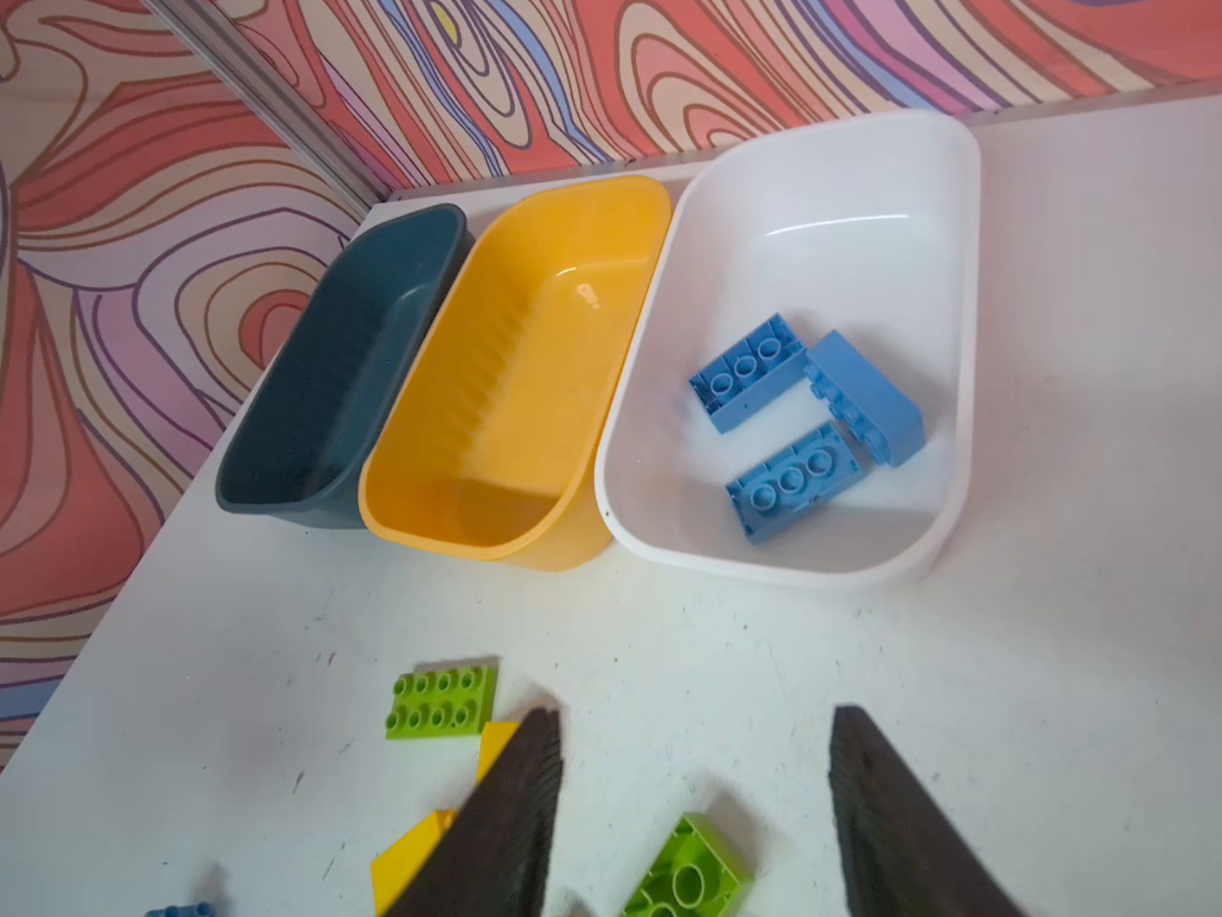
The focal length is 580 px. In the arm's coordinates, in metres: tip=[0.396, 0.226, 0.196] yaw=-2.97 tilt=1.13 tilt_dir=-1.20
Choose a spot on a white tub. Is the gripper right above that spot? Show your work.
White tub: at (826, 226)
Going straight down, the gripper lands at: (860, 800)
Offset right in the picture ≈ 0.034 m (measured in the arm's xy plane; from this camera angle, the point appears left of the landing spot)
Offset up in the picture ≈ 0.288 m
Picture right, in the arm's axes = (cos(yaw), sin(yaw)) = (cos(-2.97), sin(-2.97)) = (-0.985, -0.171)
Picture up, in the arm's axes = (-sin(yaw), cos(yaw)) = (0.171, -0.985)
Move = offset right * picture right + offset up * picture up = 0.034 * (-0.985, -0.171) + 0.288 * (0.171, -0.985) = (0.016, -0.289) m
Target = tip + move = (0.396, 0.226) + (0.016, -0.289) = (0.412, -0.063) m
Length of the move = sqrt(0.016^2 + (-0.289)^2) = 0.289 m
Lined up (within 0.02 m)? 0.289 >= 0.02, so no
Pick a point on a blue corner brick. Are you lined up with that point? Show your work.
Blue corner brick: at (871, 406)
Going straight down, the gripper lands at: (860, 800)
Offset right in the picture ≈ 0.038 m
Offset up in the picture ≈ 0.141 m
Picture right, in the arm's axes = (cos(yaw), sin(yaw)) = (cos(-2.97), sin(-2.97)) = (-0.985, -0.171)
Picture up, in the arm's axes = (-sin(yaw), cos(yaw)) = (0.171, -0.985)
Move = offset right * picture right + offset up * picture up = 0.038 * (-0.985, -0.171) + 0.141 * (0.171, -0.985) = (-0.013, -0.145) m
Target = tip + move = (0.396, 0.226) + (-0.013, -0.145) = (0.383, 0.081) m
Length of the move = sqrt((-0.013)^2 + (-0.145)^2) = 0.146 m
Lined up (within 0.02 m)? 0.146 >= 0.02, so no
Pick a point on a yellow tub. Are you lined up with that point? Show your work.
Yellow tub: at (479, 464)
Going straight down, the gripper lands at: (860, 800)
Offset right in the picture ≈ -0.223 m
Offset up in the picture ≈ 0.190 m
Picture right, in the arm's axes = (cos(yaw), sin(yaw)) = (cos(-2.97), sin(-2.97)) = (-0.985, -0.171)
Picture up, in the arm's axes = (-sin(yaw), cos(yaw)) = (0.171, -0.985)
Move = offset right * picture right + offset up * picture up = -0.223 * (-0.985, -0.171) + 0.190 * (0.171, -0.985) = (0.252, -0.149) m
Target = tip + move = (0.396, 0.226) + (0.252, -0.149) = (0.648, 0.077) m
Length of the move = sqrt(0.252^2 + (-0.149)^2) = 0.293 m
Lined up (within 0.02 m)? 0.293 >= 0.02, so no
